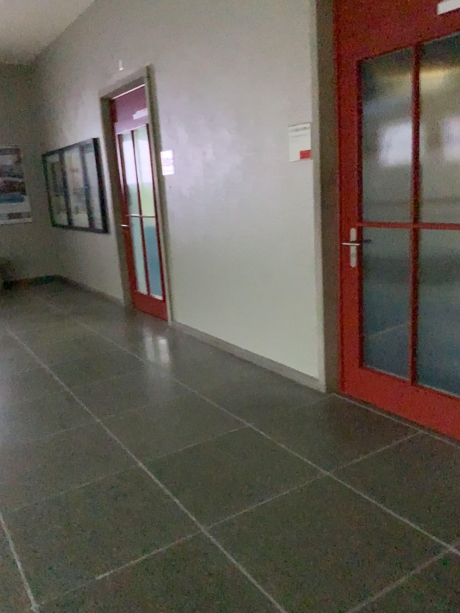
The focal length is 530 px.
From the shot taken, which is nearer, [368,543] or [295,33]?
[368,543]

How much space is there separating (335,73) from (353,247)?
1.00 m

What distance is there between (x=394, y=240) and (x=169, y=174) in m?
2.14

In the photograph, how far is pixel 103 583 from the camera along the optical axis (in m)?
1.94

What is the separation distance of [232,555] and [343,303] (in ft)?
5.59

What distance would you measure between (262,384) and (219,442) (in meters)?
0.89

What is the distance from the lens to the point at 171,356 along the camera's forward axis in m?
4.48

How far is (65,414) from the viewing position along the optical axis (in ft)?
11.3

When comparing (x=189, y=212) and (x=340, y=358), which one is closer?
(x=340, y=358)

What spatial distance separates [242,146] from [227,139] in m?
0.21

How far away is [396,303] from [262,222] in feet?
4.12

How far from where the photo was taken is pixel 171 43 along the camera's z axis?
14.9 ft

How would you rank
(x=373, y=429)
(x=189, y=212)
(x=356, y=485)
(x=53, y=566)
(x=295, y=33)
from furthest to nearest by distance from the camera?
(x=189, y=212)
(x=295, y=33)
(x=373, y=429)
(x=356, y=485)
(x=53, y=566)

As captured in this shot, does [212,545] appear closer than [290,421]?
Yes

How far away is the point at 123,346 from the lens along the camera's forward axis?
15.8 ft

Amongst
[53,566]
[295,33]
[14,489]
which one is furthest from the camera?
[295,33]

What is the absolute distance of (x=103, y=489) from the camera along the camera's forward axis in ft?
8.39

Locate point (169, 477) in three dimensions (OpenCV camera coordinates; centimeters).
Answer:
(-30, 84, 263)

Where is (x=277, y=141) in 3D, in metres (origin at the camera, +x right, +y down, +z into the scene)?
(0.32, -1.09, 3.53)

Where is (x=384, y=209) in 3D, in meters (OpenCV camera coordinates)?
(1.21, -0.76, 4.18)

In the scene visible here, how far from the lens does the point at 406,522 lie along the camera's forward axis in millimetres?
2162

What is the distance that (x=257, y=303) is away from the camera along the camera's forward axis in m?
4.08

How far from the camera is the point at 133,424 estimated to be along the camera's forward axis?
3236mm
